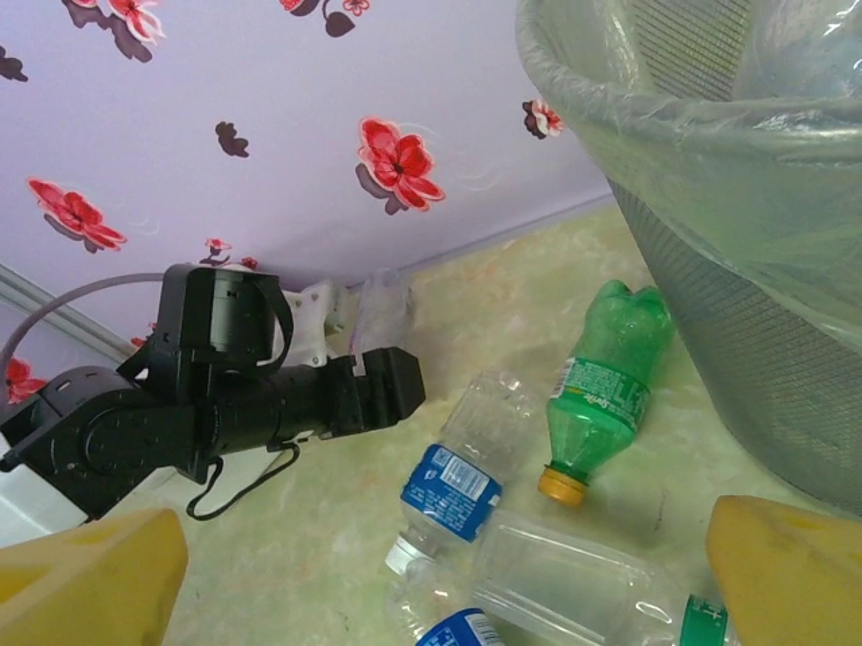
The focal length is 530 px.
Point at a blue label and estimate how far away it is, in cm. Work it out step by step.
Pixel: (455, 494)
Opposite edges: (435, 519), (469, 465)
Size in pixels = √((469 - 435)² + (519 - 465)²) = 64 px
True size ≈ 4.3 cm
Distance from the camera = focal length · true size / size in pixels = 530 · 4.3 / 64 = 35.6 cm
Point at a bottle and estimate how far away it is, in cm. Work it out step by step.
Pixel: (597, 404)
Opposite edges: (558, 501), (643, 290)
Size in pixels = √((643 - 558)² + (501 - 290)²) = 227 px
True size ≈ 15.8 cm
Distance from the camera = focal length · true size / size in pixels = 530 · 15.8 / 227 = 36.9 cm
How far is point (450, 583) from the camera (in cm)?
35.8
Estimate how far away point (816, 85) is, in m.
0.195
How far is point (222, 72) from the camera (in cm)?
48.8
